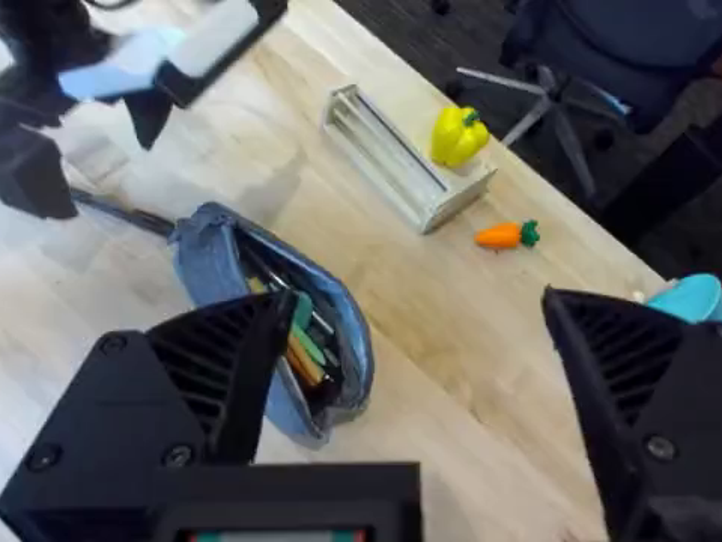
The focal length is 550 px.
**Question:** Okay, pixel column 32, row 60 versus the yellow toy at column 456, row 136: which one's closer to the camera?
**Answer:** pixel column 32, row 60

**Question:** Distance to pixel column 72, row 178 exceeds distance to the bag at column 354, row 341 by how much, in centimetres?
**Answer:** 10.0 cm

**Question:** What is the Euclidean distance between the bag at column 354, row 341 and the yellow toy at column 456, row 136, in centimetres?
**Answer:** 24.2 cm

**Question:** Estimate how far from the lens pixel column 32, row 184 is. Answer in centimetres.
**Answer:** 41.9 cm

